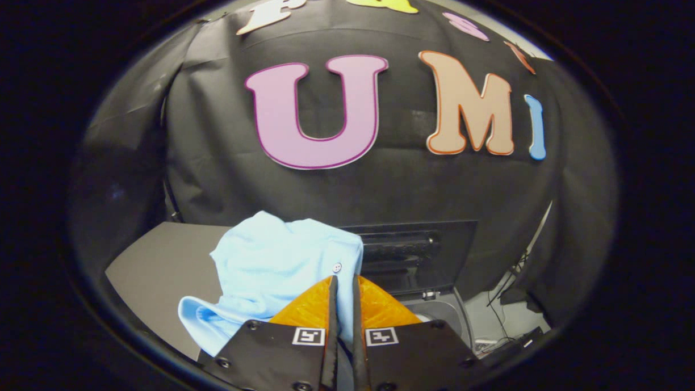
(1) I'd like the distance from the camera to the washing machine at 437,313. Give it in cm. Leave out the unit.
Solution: 29.1
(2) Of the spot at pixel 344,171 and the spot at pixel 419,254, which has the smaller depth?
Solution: spot at pixel 419,254
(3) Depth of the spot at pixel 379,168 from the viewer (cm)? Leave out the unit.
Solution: 40.6
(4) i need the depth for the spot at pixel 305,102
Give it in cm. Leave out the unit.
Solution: 34.3
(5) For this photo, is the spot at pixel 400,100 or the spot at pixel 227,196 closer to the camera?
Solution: spot at pixel 400,100
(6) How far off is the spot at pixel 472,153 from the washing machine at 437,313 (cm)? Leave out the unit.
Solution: 44.7
